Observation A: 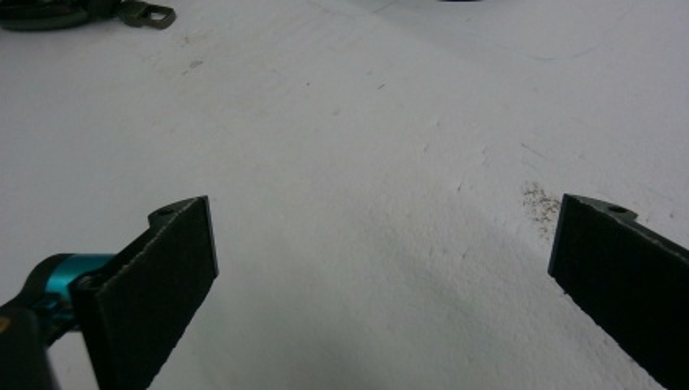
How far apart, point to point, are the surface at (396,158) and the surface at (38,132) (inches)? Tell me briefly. roughly 8.4 inches
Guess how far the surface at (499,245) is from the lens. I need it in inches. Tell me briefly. 5.8 inches.
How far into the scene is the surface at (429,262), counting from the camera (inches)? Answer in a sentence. I'd say 5.7 inches.
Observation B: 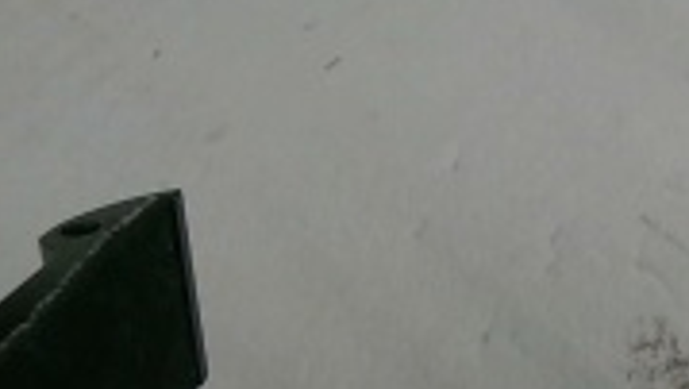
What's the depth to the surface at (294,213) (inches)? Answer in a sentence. The camera is 7.3 inches from the surface at (294,213).
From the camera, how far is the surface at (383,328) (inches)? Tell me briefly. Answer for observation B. 6.6 inches.
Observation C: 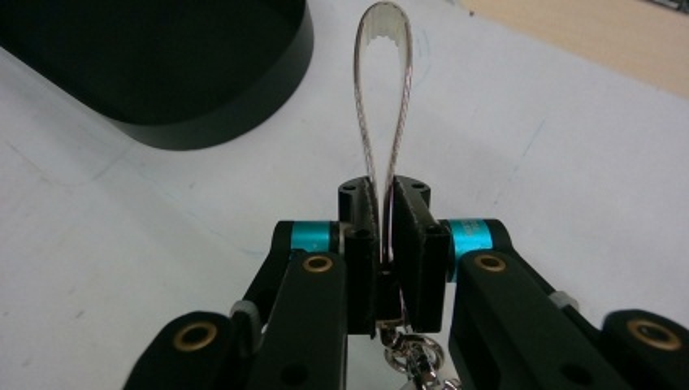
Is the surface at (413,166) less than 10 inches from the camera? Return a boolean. true
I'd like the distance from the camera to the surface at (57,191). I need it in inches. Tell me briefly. 8.5 inches from the camera.
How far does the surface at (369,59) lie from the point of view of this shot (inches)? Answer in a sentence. It's 8.8 inches away.
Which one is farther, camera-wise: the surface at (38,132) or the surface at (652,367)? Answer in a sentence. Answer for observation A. It would be the surface at (38,132).
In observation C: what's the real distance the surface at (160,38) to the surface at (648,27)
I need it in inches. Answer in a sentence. It's about 12.5 inches.
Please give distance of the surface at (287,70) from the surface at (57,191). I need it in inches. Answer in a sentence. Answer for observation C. I get 6.3 inches.
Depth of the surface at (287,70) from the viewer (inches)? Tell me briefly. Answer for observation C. 7.9 inches, roughly.
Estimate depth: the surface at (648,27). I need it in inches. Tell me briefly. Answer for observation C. Close to 8.3 inches.
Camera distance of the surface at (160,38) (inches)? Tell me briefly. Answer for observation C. Roughly 9.8 inches from the viewpoint.
